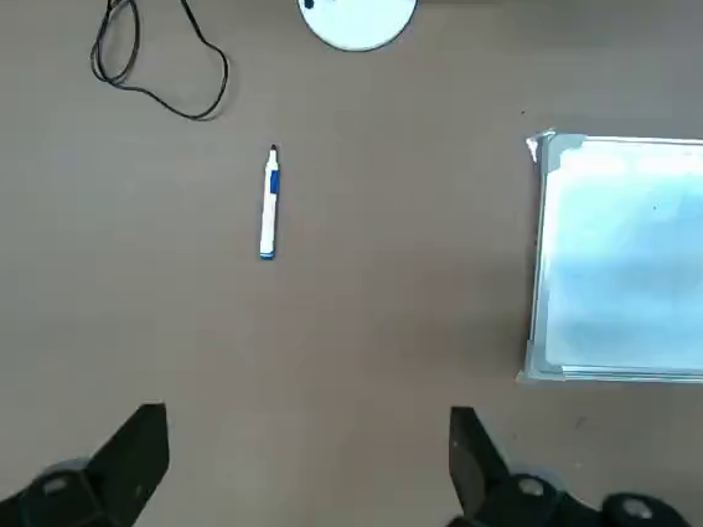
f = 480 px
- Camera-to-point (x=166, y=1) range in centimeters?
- about 54.8 cm
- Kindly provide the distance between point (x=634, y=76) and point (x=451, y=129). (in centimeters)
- about 22.2 cm
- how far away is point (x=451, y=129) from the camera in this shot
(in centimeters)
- about 57.1 cm
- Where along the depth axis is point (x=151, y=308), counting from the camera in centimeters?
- about 58.8 cm
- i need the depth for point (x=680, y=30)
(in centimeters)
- about 56.2 cm
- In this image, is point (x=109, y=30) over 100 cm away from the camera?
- no
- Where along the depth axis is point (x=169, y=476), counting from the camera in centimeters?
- about 61.1 cm
